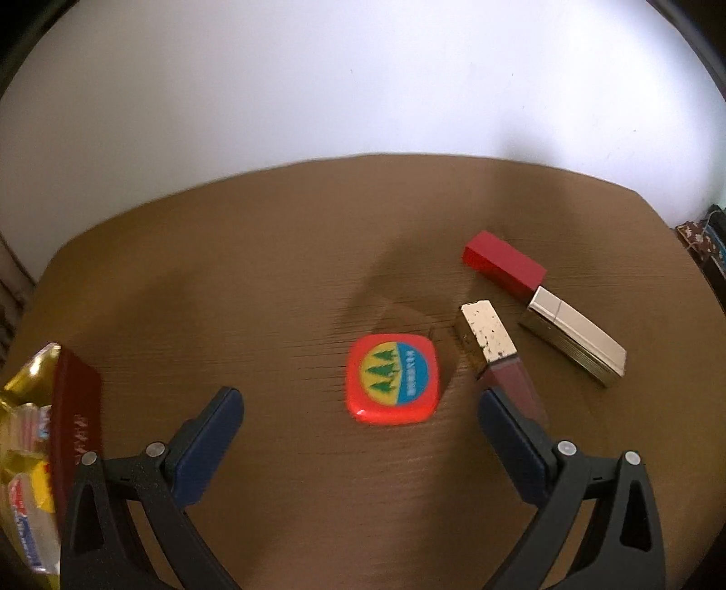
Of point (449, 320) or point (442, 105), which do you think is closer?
point (449, 320)

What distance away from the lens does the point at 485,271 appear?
0.621ft

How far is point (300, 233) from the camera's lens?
22.8 cm

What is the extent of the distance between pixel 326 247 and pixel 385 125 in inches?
8.38

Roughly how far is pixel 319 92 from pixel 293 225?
18.8 centimetres

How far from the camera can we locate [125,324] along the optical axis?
182mm

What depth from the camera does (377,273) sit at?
19.6cm

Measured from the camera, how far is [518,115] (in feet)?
0.904

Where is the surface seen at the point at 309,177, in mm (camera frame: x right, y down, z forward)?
(-58, -148, 288)

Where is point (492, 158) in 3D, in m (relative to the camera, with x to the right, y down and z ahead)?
(0.182, -0.208, 0.317)

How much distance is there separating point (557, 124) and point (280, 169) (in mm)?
411

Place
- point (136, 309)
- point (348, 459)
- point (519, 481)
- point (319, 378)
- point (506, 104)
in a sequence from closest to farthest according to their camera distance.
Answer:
point (519, 481), point (348, 459), point (319, 378), point (136, 309), point (506, 104)

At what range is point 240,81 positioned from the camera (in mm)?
232

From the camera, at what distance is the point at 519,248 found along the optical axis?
207 millimetres

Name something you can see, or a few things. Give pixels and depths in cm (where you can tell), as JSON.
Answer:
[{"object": "red square case", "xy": [393, 379]}, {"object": "red tin", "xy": [75, 427]}, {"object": "brown table", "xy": [272, 272], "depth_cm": 20.2}, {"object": "red box", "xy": [504, 266], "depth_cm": 17.9}, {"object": "lip gloss tube", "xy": [497, 354]}, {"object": "gold lipstick", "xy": [574, 338]}]

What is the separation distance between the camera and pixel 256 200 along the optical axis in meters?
0.268

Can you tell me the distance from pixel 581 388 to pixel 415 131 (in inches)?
13.34

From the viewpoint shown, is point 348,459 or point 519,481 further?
point 348,459
